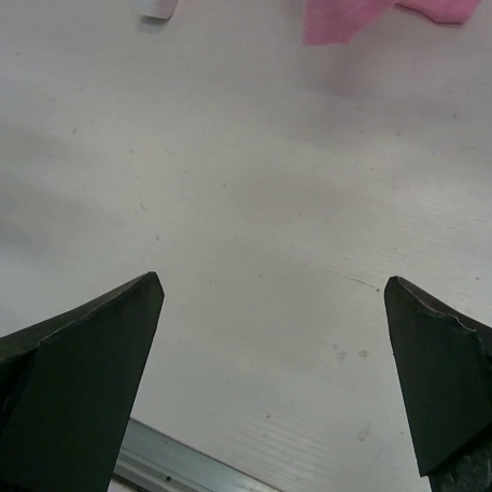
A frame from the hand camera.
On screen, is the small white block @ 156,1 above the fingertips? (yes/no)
Yes.
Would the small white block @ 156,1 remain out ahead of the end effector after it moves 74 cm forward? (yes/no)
no
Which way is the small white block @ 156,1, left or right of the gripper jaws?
Pretty sure it's left.
